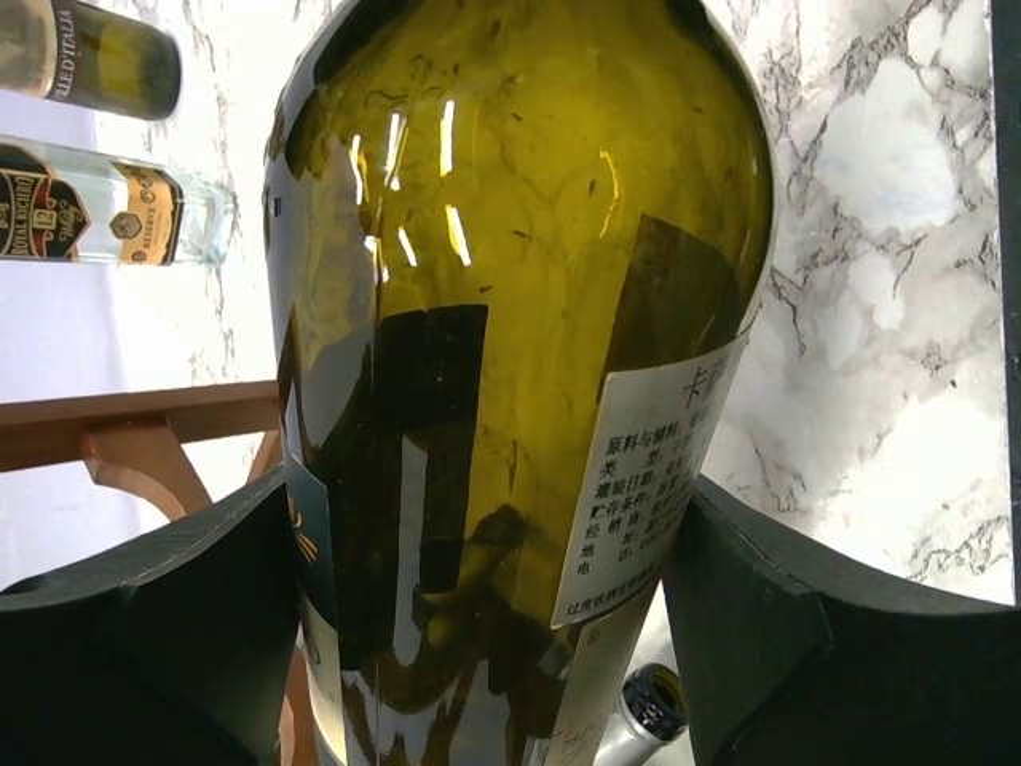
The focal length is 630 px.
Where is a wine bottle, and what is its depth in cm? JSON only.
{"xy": [72, 203], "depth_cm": 39.1}
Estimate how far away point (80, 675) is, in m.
0.062
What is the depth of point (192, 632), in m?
0.083
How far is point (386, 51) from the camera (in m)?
0.072
